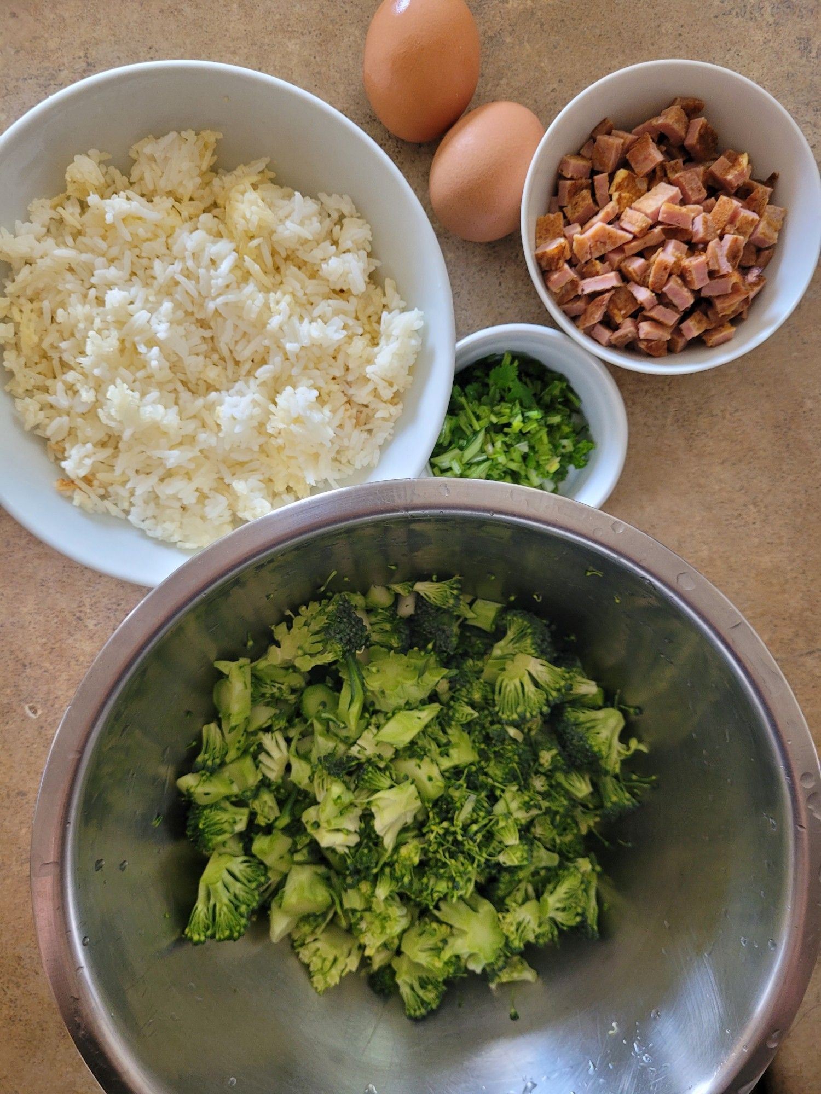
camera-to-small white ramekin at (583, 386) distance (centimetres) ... 36.9
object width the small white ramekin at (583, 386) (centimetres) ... 7.7
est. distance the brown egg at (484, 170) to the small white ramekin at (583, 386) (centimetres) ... 9.5
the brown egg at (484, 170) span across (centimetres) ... 3.7
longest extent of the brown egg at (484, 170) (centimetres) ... 5.5
